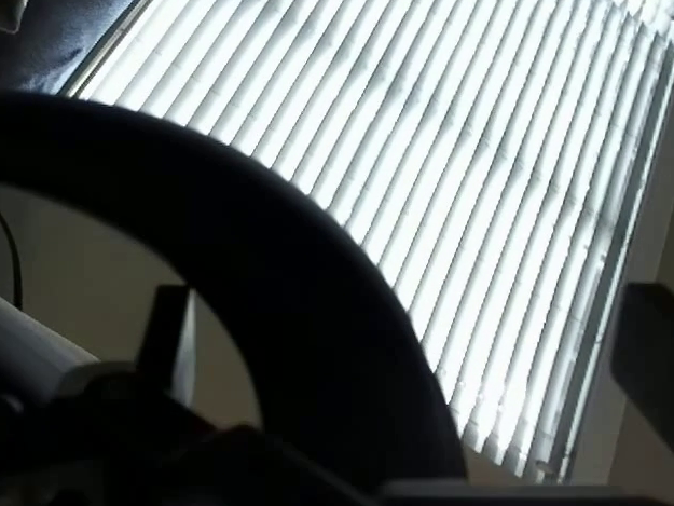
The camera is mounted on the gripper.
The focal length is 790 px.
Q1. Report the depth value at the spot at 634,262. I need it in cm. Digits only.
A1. 167

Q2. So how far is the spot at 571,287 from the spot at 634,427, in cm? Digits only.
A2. 28

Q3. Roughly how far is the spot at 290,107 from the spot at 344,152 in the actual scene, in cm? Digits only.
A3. 14

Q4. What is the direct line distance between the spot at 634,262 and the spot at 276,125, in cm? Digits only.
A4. 77

